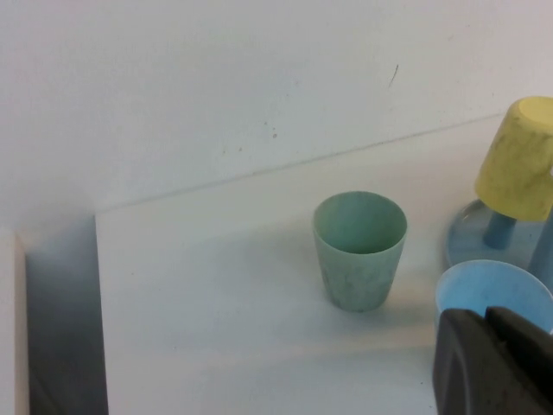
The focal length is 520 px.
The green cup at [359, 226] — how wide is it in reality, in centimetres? 7 cm
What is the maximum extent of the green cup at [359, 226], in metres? 0.11 m
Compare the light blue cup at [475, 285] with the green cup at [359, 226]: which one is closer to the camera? the light blue cup
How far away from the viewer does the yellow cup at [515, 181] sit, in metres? 0.44 m
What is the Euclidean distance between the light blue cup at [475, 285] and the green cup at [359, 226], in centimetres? 12 cm
